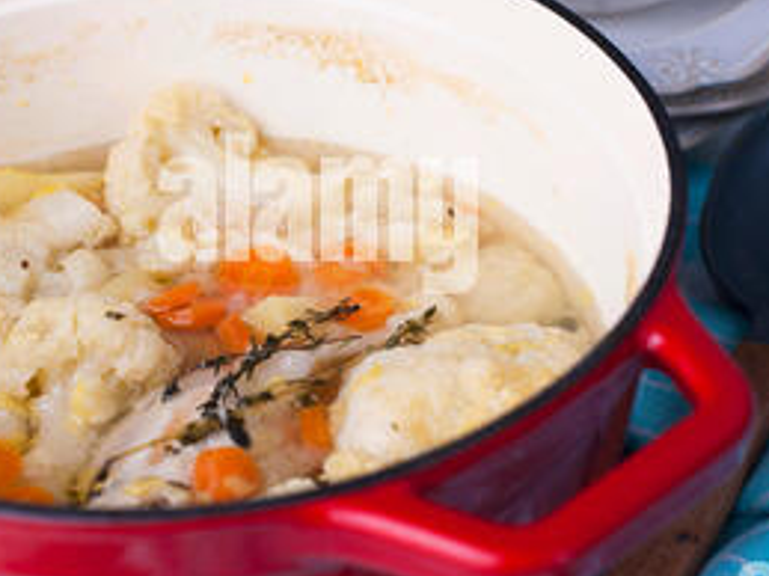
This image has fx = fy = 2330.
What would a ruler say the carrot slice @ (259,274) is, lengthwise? 0.9 in
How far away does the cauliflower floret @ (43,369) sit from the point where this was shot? 24.4 in
